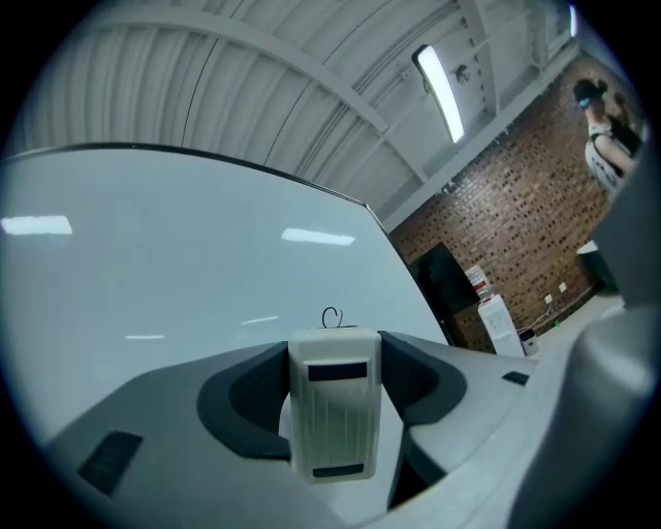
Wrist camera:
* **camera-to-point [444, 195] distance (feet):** 5.4
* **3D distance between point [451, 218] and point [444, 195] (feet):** 1.0
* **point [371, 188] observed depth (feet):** 5.9
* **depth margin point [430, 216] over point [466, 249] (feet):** 1.0
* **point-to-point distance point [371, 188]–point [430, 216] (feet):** 2.9
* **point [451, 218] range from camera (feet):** 5.3
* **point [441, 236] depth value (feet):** 5.7
